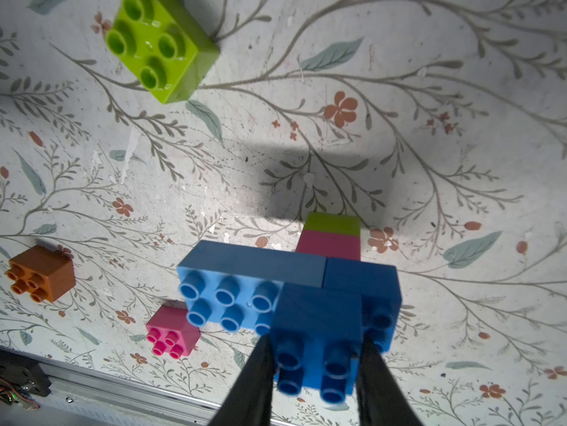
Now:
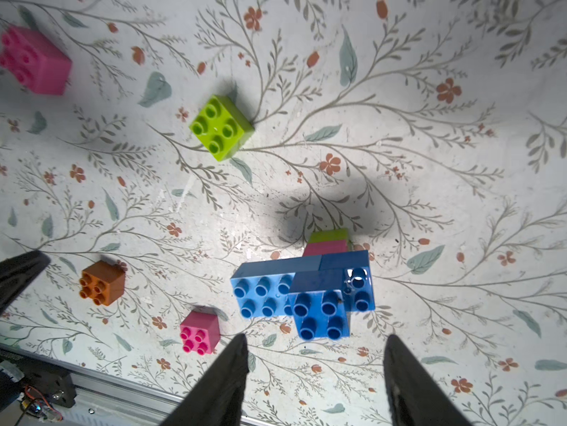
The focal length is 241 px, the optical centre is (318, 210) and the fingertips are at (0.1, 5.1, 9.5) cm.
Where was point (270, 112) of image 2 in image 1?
[243, 18]
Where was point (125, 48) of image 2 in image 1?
out of view
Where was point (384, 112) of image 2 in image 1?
[438, 14]
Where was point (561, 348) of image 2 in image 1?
out of view
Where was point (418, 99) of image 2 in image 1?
out of view
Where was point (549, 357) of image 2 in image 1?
out of view
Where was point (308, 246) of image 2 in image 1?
[305, 234]
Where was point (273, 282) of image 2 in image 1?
[245, 286]
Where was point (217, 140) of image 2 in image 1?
[153, 65]
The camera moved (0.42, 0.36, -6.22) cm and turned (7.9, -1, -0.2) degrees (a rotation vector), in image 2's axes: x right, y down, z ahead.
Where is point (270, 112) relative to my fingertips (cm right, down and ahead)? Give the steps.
In image 1: (243, 18)
Lens distortion: small
With the camera's turn undone = (243, 18) rotated by (-7.9, 1, 0.2) degrees = (255, 68)
Parallax in y = 68 - 112 = -44 px
Pixels from centre = 68 - 210 = -142 px
Depth = (focal length * move down - pixels from centre * move ahead) / parallax = (241 * 0.36 - (-142) * (-6.22)) / (-44) = (86.76 - 883.24) / (-44) = -796.48 / (-44) = 18.1 cm
Right of the camera ~ -3.6 cm
Down from the camera ~ -6.9 cm
Offset = (right, down, depth) - fingertips = (-3.6, -6.9, 18.1) - (0.1, 5.1, 9.5) = (-3.7, -12.0, 8.6) cm
Between the fingers? no
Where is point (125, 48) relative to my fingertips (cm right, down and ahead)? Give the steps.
In image 1: out of view, so can't triangulate
Estimated depth ~ 18.5 cm
Right of the camera ~ -14.8 cm
Down from the camera ~ -11.6 cm
Offset = (right, down, depth) - fingertips = (-14.8, -11.6, 18.5) - (0.1, 5.1, 9.5) = (-14.9, -16.7, 9.0) cm
Between the fingers? no
